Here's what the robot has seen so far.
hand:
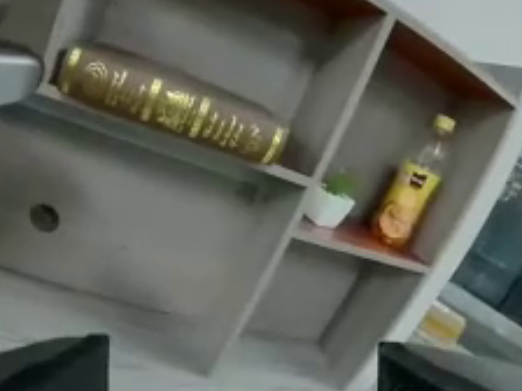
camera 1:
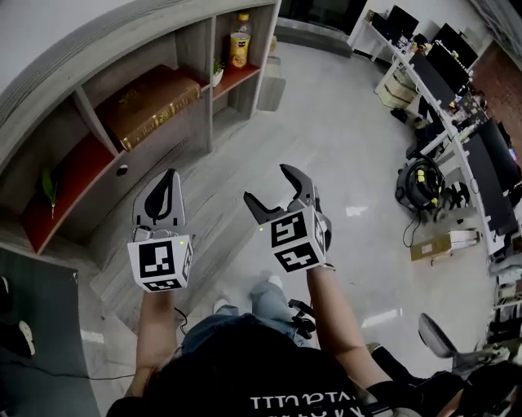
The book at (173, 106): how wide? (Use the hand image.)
Approximately 54 mm.
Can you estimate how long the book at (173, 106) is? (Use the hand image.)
Approximately 227 mm.
